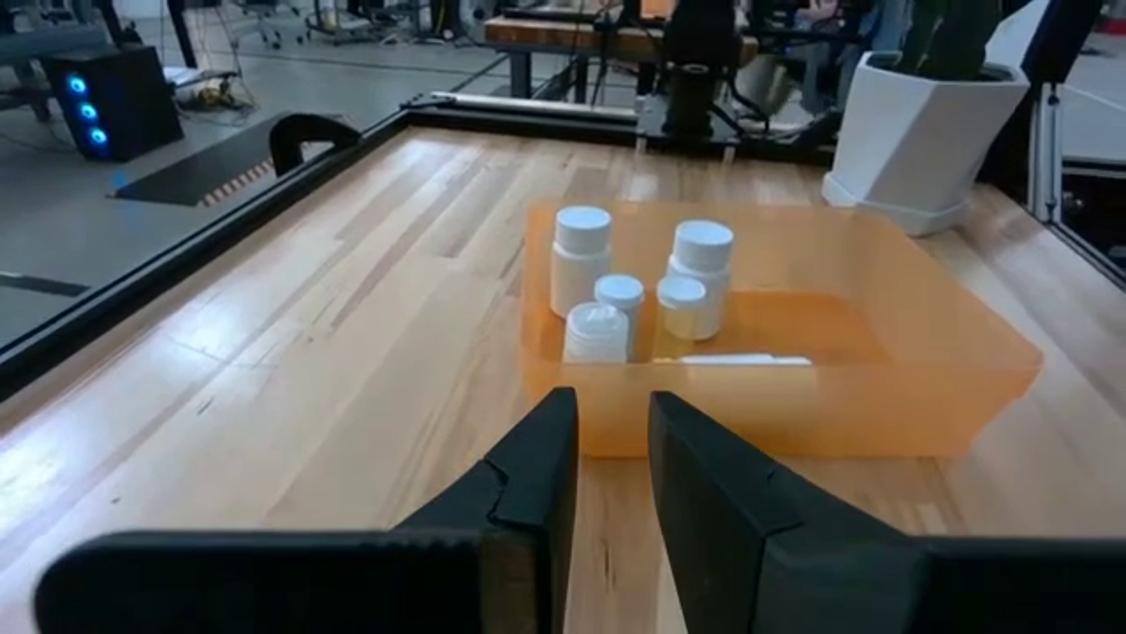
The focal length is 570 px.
Looking at the picture, would you say the white pot @ (921, 125) is left or right of the cap @ (701, 245)? Right
Seen in the photo, is the green plant positioned left or right of the cap @ (701, 245)? Right
Is the cap @ (701, 245) narrower than 1.8cm or not? Yes or no? No
